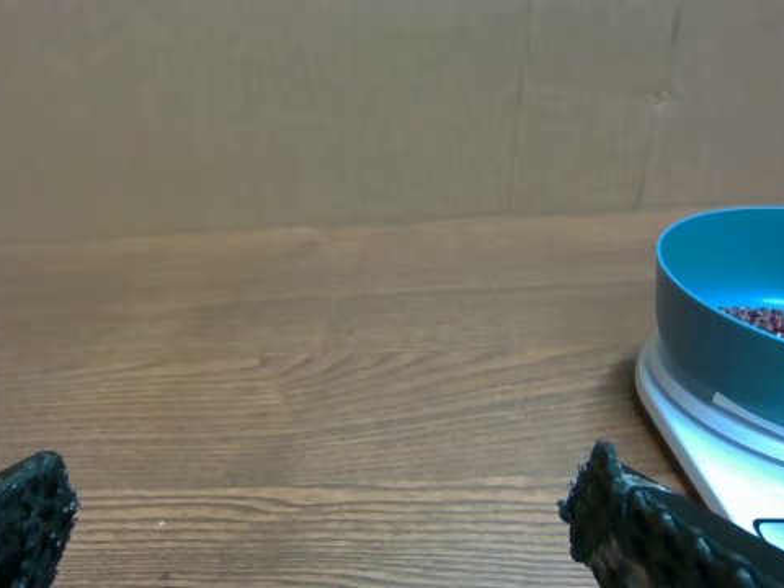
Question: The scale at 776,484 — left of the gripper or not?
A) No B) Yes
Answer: A

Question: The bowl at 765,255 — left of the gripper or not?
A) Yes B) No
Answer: B

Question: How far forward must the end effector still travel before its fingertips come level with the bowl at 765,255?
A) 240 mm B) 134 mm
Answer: A

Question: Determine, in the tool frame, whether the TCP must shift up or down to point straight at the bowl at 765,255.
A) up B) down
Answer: B

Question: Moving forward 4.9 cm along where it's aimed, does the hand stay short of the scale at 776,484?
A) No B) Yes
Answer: B

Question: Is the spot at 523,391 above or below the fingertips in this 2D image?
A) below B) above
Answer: B

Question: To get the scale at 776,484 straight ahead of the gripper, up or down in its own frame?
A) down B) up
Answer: A

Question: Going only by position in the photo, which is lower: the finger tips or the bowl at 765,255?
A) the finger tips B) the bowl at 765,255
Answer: A

